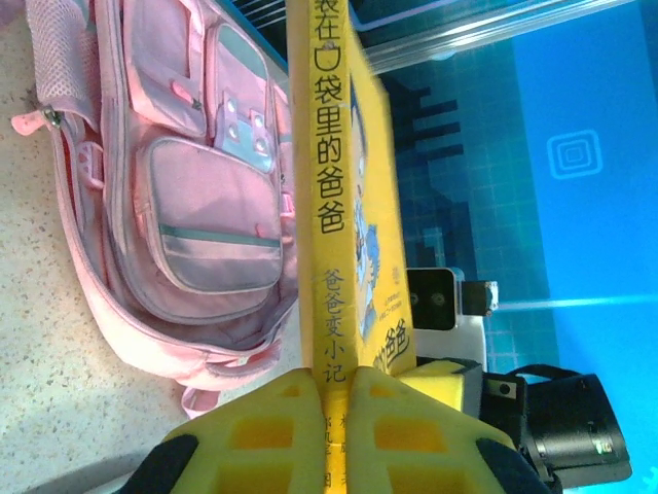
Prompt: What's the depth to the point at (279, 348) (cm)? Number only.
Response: 45.7

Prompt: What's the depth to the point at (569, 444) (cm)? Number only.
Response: 26.1

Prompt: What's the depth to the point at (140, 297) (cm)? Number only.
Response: 32.7

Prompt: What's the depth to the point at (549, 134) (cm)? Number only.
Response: 68.3

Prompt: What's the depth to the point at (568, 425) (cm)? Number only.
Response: 26.2

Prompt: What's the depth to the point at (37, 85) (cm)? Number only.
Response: 27.8

